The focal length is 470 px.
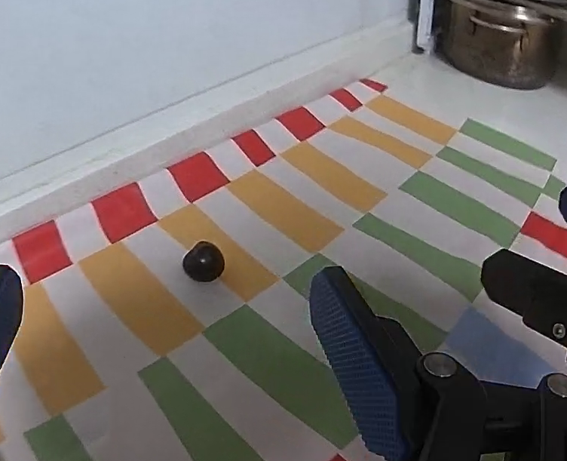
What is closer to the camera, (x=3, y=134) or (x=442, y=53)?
(x=3, y=134)

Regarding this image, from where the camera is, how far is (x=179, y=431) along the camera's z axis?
9.22 inches

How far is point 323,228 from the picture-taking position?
1.195 ft

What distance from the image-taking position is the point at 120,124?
1.150 feet

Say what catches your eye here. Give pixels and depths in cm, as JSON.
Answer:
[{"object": "dark fruit", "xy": [203, 262], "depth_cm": 30.7}, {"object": "white wall tiles", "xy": [21, 15], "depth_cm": 24.3}]

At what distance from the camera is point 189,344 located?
278 millimetres

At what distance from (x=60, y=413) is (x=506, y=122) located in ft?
1.726

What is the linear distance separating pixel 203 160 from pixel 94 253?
13.3 cm

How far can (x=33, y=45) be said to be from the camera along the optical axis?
26.1 centimetres

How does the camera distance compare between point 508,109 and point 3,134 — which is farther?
point 508,109

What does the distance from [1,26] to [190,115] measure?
0.189m

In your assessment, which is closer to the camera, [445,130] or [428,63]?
[445,130]

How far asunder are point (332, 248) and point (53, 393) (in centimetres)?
21.7

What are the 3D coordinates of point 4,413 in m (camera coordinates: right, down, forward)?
(-0.154, 0.116, 0.223)

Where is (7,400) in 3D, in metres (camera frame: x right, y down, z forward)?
(-0.155, 0.110, 0.230)

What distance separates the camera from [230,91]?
423mm

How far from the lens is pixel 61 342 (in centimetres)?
26.7

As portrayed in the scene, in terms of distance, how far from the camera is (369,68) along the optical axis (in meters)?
0.569
